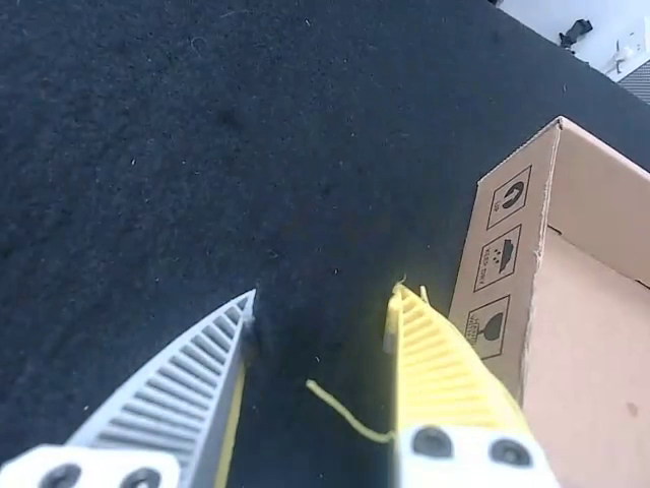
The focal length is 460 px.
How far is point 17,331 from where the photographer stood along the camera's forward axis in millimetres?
142

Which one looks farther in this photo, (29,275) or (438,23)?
(438,23)

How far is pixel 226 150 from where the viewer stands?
0.193 metres

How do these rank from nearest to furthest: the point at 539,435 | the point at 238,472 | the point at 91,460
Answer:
the point at 91,460 → the point at 238,472 → the point at 539,435

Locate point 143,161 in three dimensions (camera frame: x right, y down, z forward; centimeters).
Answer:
(-6.5, -2.9, 17.8)

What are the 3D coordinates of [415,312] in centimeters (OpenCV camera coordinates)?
(2.8, 2.0, 12.7)

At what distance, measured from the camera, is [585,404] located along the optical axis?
19.8 centimetres

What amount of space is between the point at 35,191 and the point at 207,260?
2.47 inches

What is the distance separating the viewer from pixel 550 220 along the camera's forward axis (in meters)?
0.227

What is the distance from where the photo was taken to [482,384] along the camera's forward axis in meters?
0.095

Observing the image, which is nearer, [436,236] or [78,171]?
[78,171]

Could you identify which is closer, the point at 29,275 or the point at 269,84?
the point at 29,275

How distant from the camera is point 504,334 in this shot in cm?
14.3

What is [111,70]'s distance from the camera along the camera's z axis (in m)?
0.190

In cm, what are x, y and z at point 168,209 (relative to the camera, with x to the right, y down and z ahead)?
(-5.4, -1.0, 17.4)

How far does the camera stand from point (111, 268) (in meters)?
0.158

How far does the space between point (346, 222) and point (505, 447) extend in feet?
0.424

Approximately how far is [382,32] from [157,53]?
125mm

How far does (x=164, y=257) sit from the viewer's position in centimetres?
16.6

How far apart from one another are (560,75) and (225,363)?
29.9 cm

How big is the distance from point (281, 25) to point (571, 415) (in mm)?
223

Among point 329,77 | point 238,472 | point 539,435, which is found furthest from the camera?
point 329,77

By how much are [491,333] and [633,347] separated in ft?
0.398
